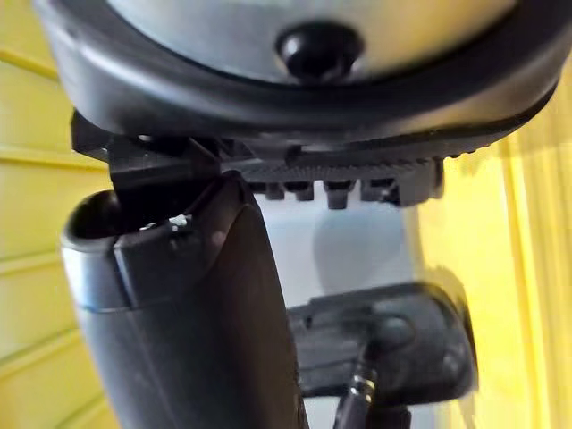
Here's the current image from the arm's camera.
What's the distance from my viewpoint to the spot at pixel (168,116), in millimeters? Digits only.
57
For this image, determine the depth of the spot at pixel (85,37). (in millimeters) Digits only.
48
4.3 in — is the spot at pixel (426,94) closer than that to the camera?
Yep.
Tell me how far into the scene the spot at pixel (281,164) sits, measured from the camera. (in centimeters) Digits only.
8.0
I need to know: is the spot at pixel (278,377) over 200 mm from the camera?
Nope.
